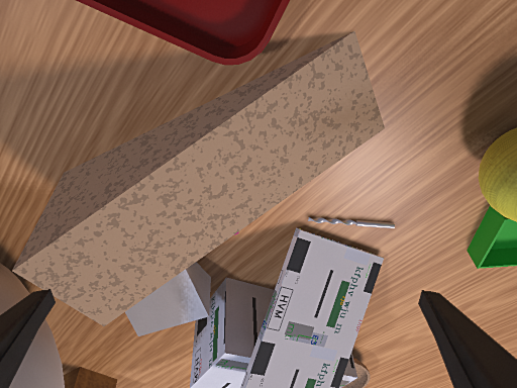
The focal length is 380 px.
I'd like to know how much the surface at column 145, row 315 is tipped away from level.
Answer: About 29°
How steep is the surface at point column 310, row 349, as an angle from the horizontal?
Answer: About 40°
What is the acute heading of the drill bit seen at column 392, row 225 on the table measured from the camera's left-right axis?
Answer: About 9°
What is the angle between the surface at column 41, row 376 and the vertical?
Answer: About 15°
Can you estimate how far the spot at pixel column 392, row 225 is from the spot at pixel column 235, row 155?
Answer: About 142 millimeters
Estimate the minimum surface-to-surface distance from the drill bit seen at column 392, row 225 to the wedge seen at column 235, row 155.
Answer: About 46 millimeters
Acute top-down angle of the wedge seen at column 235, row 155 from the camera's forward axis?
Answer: About 66°
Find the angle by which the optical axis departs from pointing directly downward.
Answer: About 43°
